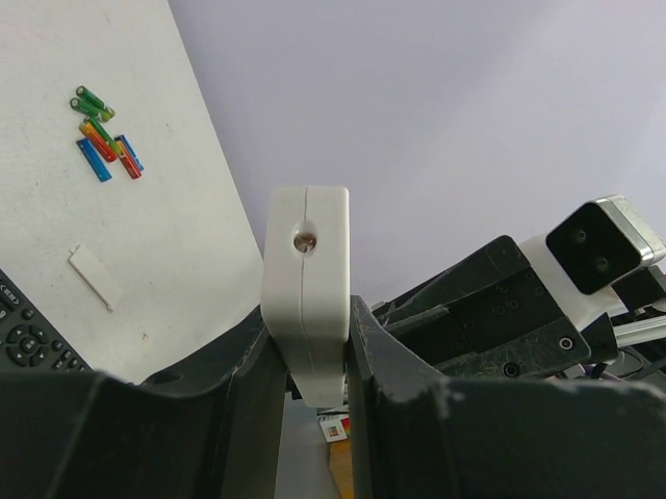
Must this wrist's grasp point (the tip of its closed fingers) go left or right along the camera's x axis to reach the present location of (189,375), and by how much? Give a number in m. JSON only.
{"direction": "left", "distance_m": 0.021}

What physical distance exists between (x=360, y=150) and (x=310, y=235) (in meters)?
0.715

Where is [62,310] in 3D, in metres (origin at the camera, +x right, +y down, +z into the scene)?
(-0.209, 0.044, 0.315)

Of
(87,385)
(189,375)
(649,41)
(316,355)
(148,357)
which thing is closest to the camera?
(87,385)

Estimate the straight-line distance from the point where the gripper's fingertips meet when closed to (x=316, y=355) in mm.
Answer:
38

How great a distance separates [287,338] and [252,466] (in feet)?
0.096

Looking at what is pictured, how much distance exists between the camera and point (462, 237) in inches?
32.09

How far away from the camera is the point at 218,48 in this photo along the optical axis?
746 millimetres

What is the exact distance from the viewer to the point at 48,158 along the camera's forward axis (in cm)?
34.2

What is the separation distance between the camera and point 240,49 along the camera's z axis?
0.745 meters

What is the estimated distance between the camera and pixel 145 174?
48.2 centimetres

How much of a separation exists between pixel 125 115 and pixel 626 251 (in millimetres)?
501

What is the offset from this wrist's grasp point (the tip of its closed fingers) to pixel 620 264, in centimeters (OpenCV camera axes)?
(15.0, -1.2, 5.4)

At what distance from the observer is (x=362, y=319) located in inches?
4.46

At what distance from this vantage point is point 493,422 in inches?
1.23

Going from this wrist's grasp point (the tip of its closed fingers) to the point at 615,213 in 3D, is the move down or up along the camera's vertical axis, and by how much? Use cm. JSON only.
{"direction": "up", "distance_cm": 3.8}

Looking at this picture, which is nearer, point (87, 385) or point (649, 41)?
point (87, 385)

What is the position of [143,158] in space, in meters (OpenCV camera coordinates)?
(-0.225, -0.114, 0.487)

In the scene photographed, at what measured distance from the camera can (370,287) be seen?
2.804 ft

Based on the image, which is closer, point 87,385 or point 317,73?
point 87,385

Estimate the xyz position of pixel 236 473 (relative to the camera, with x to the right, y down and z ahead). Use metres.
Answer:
(-0.016, 0.038, 0.070)

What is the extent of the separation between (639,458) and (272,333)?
7.9 centimetres

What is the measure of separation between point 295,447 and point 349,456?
19.7cm

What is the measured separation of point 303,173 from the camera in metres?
0.798

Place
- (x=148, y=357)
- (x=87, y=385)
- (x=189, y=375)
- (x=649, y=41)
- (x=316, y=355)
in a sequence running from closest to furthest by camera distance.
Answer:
(x=87, y=385), (x=189, y=375), (x=316, y=355), (x=148, y=357), (x=649, y=41)

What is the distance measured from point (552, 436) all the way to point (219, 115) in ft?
2.723

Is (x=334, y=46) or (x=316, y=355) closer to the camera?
(x=316, y=355)
